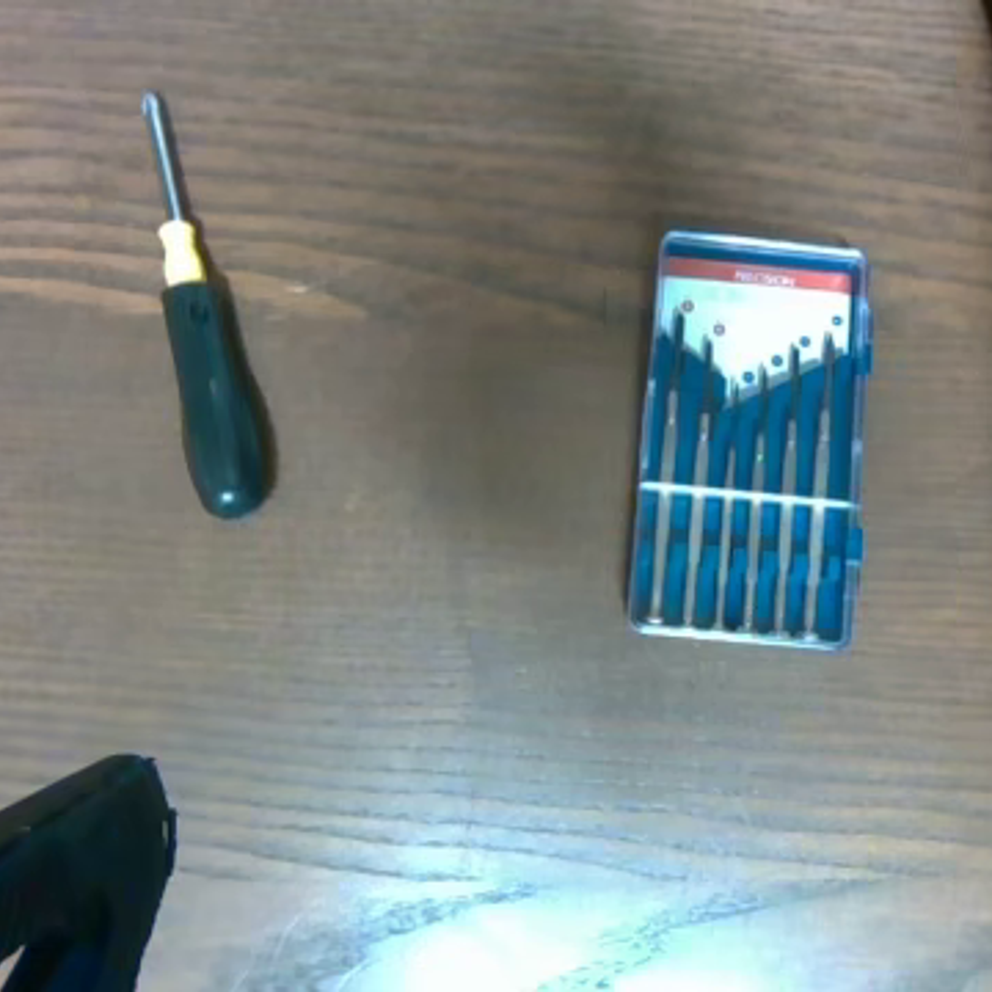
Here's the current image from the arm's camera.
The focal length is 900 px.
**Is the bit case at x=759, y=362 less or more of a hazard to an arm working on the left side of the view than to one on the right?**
less

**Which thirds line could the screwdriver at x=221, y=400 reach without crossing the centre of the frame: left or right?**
left

